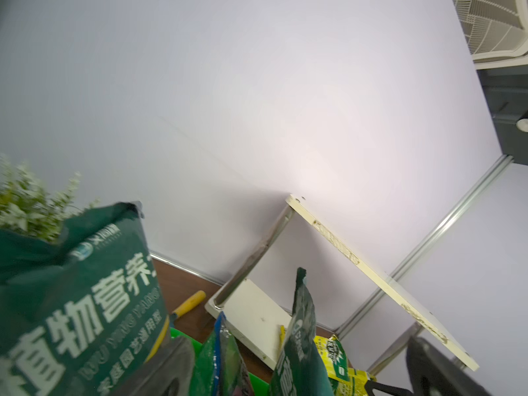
Input: I need to line up with the bag located at (74, 318). How far sideways (cm)? Tell me briefly.
Output: Close to 12.9 centimeters left.
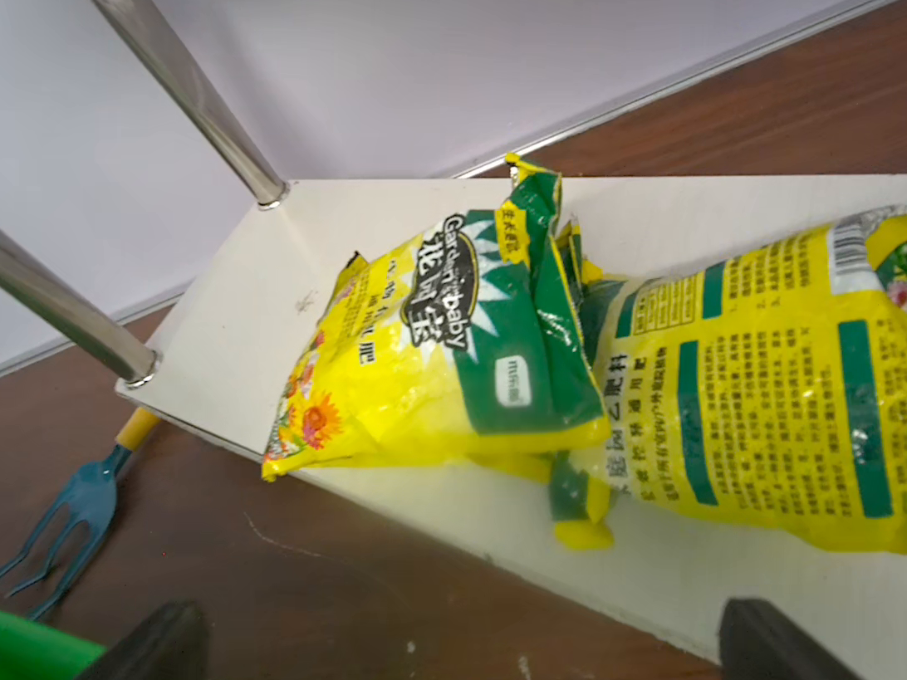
Input: I need to line up with the yellow-and-green fertilizer bag located at (798, 413). How far sideways (cm)? Tell me briefly.
Output: Close to 8.7 centimeters right.
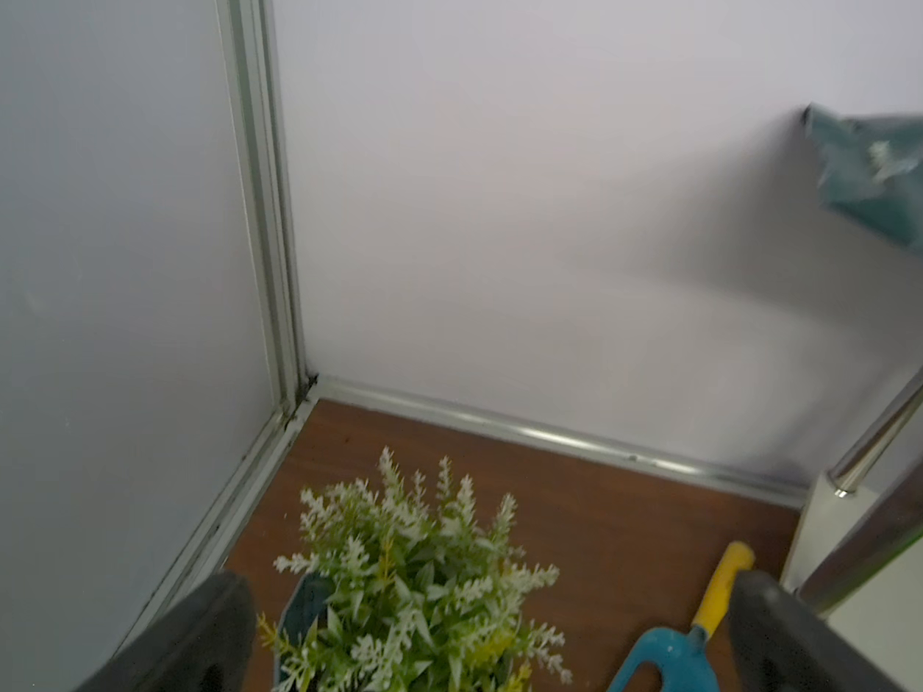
Input: I need to line up with the plant. How far sideways (cm)? Tell me briefly.
Output: Close to 2.9 centimeters left.
